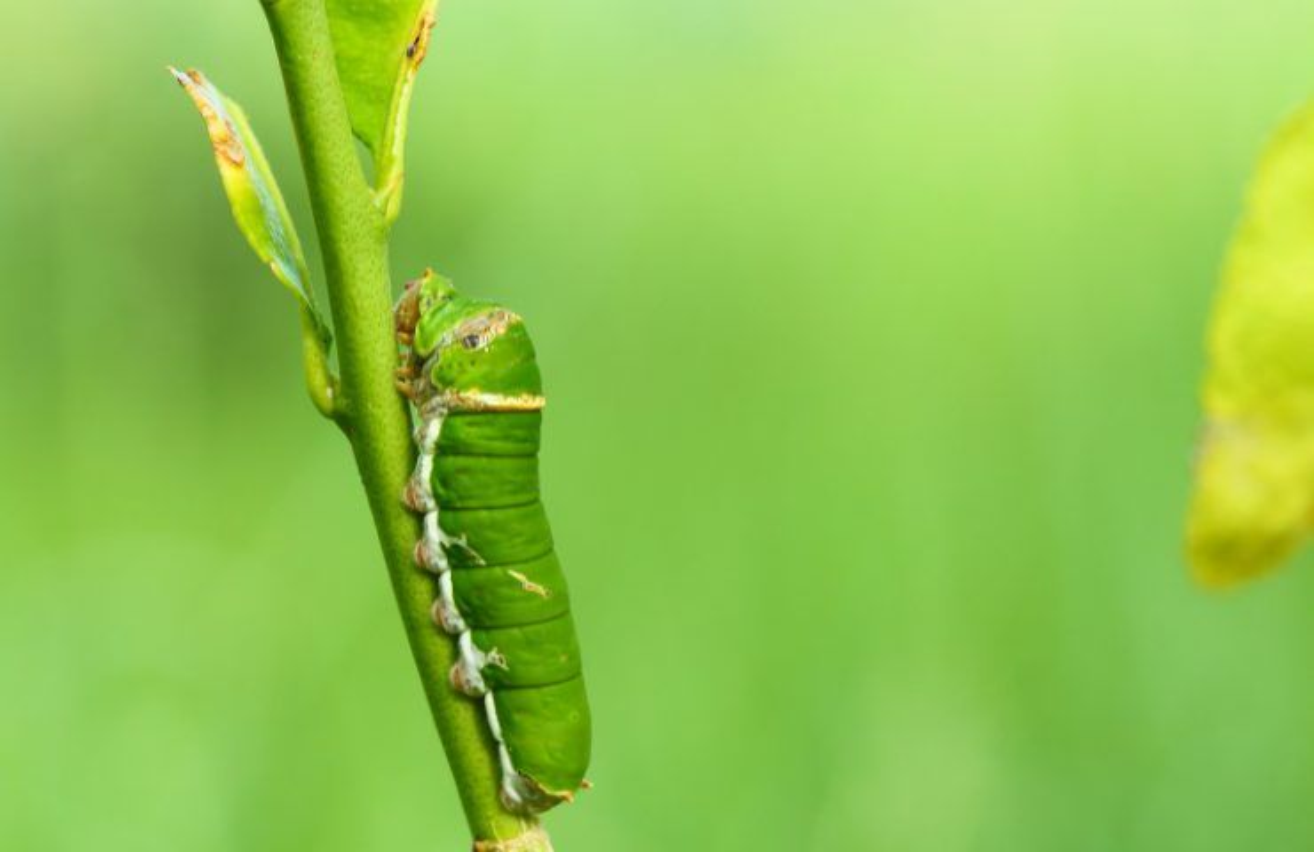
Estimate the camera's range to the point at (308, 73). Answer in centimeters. Roughly 17.7 cm.
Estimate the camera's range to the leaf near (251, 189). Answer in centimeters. Roughly 19.7 cm.
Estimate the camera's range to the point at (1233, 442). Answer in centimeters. Roughly 12.2 cm.
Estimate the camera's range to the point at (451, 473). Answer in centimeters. Roughly 27.4 cm.
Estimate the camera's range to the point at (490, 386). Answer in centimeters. Roughly 28.6 cm.
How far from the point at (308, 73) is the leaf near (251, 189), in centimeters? Roughly 2.2 cm.
